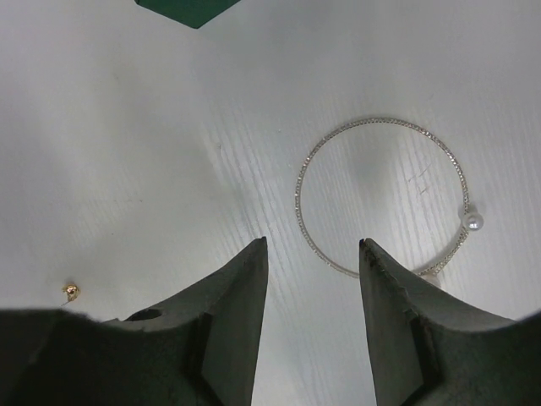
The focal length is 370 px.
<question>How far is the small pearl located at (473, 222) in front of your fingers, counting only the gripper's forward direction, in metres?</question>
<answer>Approx. 0.046 metres</answer>
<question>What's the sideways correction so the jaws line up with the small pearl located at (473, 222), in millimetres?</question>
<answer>94 millimetres to the right</answer>
